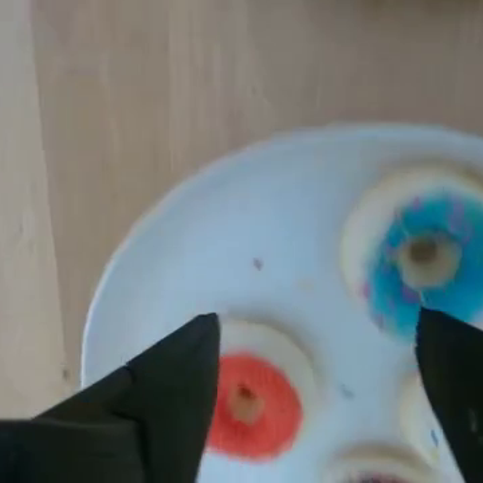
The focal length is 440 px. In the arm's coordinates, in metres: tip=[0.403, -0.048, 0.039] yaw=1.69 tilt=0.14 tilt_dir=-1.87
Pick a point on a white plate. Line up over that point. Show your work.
White plate: at (243, 230)
Spot straight below the gripper: (320, 265)
Gap right in the image ≈ -0.026 m
Gap up in the image ≈ 0.012 m
Image right, in the arm's axes = (cos(yaw), sin(yaw)) = (cos(1.69), sin(1.69)) = (-0.119, 0.993)
Image up, in the arm's axes = (-sin(yaw), cos(yaw)) = (-0.993, -0.119)
Move = gap right × image right + gap up × image up = -0.026 × (-0.119, 0.993) + 0.012 × (-0.993, -0.119) = (-0.009, -0.027) m
New position = tip + move = (0.403, -0.048) + (-0.009, -0.027) = (0.394, -0.075) m
Length of the move = √((-0.009)² + (-0.027)²) = 0.028 m
Lined up before moving (within 0.02 m)? 0.028 ≥ 0.02, so no
